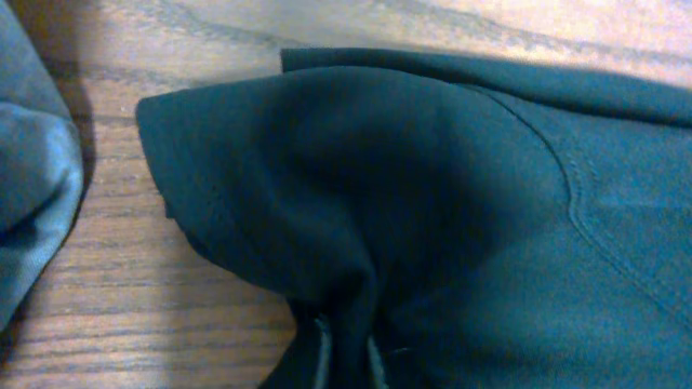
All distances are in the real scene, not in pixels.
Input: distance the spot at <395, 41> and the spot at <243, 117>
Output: It comes to 5.3 cm.
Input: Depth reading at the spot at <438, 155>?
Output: I'd estimate 10.6 cm.
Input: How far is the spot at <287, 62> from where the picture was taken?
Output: 10.8 cm from the camera.
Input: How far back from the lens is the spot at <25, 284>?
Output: The spot at <25, 284> sits about 9.2 cm away.
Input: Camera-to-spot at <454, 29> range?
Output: Looks like 11.3 cm.
